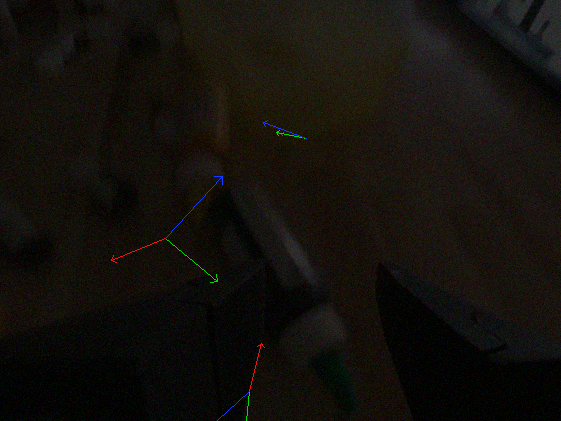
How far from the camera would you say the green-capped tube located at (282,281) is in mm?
166mm.
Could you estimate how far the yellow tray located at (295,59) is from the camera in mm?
246mm.
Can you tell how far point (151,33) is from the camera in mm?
348mm.
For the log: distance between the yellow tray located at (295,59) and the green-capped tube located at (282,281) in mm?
153mm.
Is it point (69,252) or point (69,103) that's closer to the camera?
Point (69,252).
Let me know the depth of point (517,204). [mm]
266mm.
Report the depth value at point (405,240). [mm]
234mm.
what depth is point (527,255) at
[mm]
235mm.
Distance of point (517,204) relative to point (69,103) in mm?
340mm.
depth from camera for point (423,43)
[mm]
431mm.
